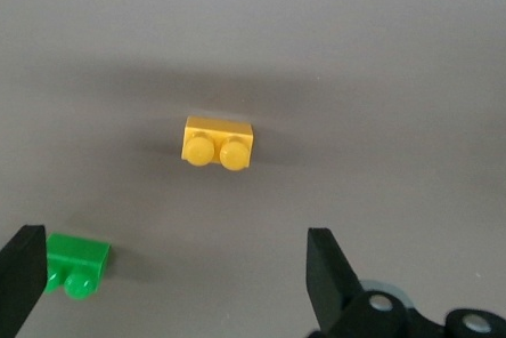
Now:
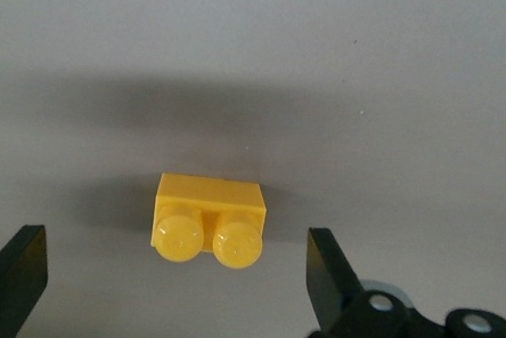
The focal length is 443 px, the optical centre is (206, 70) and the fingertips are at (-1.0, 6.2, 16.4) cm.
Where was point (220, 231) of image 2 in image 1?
[224, 148]
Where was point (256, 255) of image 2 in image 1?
[247, 162]
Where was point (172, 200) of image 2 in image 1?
[195, 130]
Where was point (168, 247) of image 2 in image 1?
[192, 156]
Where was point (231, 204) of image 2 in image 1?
[232, 133]
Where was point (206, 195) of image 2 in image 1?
[216, 128]
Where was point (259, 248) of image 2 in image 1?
[248, 158]
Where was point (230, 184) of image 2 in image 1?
[232, 123]
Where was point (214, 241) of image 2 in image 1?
[220, 154]
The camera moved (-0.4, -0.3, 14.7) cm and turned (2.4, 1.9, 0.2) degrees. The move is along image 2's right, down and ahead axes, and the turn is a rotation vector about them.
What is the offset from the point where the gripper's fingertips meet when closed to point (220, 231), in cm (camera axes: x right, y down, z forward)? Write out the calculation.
Match in image 1: (224, 148)
Lens distortion: small
Without the rotation = (224, 148) rotated by (-2.4, -1.9, -0.2) degrees = (210, 167)
Shift in y = 167 - 231 = -64 px
Pixels from centre = 167 - 70 = 97 px
Depth = (focal length * move down - pixels from centre * move ahead) / shift = (443 * (-0.3) - 97 * 14.7) / (-64) = (-132.9 - 1425.9) / (-64) = -1558.8 / (-64) = 24.4 cm
Right of the camera = (x - centre x) * depth / focal length = (220 - 206) * 24.4 / 443 = 0.8 cm
Down from the camera = (y - centre y) * depth / focal length = (231 - 70) * 24.4 / 443 = 8.9 cm
From the fingertips = (right, down, depth) - fingertips = (0.8, 8.9, 24.4) - (-1.0, 6.2, 16.4) = (1.8, 2.7, 8.0) cm
Between the fingers? no
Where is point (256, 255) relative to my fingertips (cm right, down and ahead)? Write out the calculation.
Match in image 1: (247, 162)
Lens distortion: small
Without the rotation = (247, 162) rotated by (-2.4, -1.9, -0.2) degrees = (233, 181)
Shift in y = 181 - 255 = -74 px
Pixels from centre = 181 - 70 = 111 px
Depth = (focal length * move down - pixels from centre * move ahead) / shift = (443 * (-0.3) - 111 * 14.7) / (-74) = (-132.9 - 1631.7) / (-74) = -1764.6 / (-74) = 23.8 cm
Right of the camera = (x - centre x) * depth / focal length = (256 - 206) * 23.8 / 443 = 2.7 cm
Down from the camera = (y - centre y) * depth / focal length = (255 - 70) * 23.8 / 443 = 9.9 cm
From the fingertips = (right, down, depth) - fingertips = (2.7, 9.9, 23.8) - (-1.0, 6.2, 16.4) = (3.7, 3.7, 7.4) cm
Between the fingers? no
